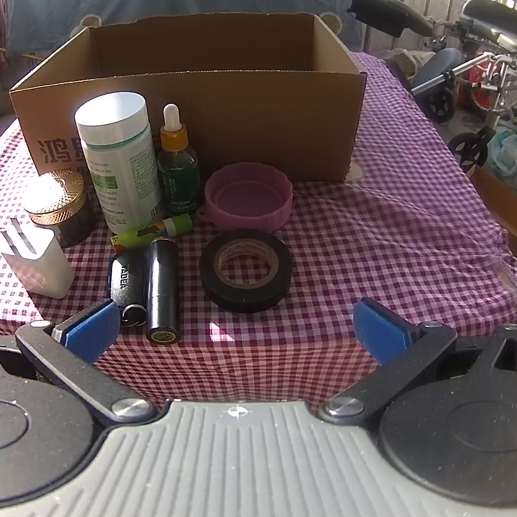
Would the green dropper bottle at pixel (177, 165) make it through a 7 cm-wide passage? Yes
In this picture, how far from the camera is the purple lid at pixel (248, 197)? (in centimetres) 30.6 cm
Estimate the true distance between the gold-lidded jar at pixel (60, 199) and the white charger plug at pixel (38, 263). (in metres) 0.060 m
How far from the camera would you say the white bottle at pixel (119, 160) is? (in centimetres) 23.0 cm
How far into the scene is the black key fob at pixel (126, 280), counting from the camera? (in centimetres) 23.4 cm
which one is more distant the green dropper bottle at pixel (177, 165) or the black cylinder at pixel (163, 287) The green dropper bottle
